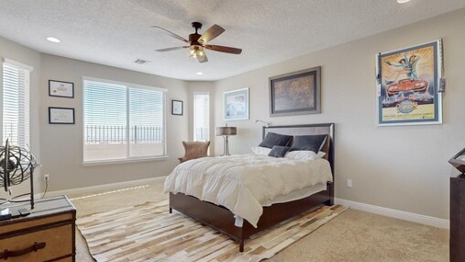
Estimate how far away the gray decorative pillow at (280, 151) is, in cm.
379.9
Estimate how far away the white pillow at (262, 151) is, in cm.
429.7
